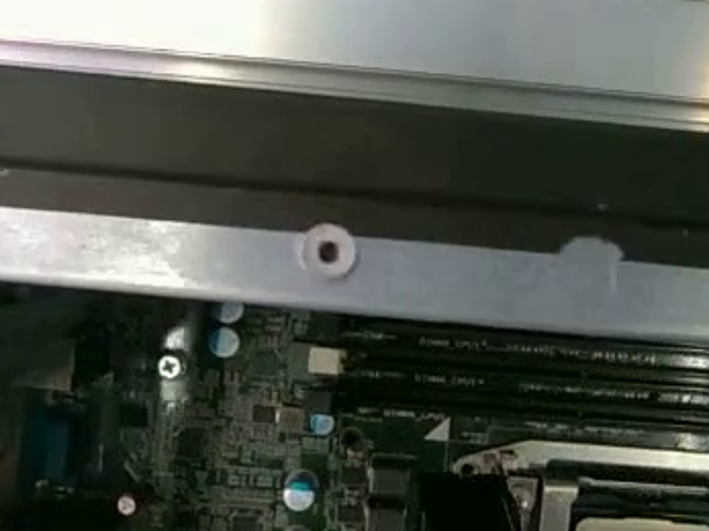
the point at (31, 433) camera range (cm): 21
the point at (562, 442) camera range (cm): 22
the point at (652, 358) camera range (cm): 22
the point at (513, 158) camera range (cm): 7
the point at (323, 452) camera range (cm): 22
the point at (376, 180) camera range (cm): 7
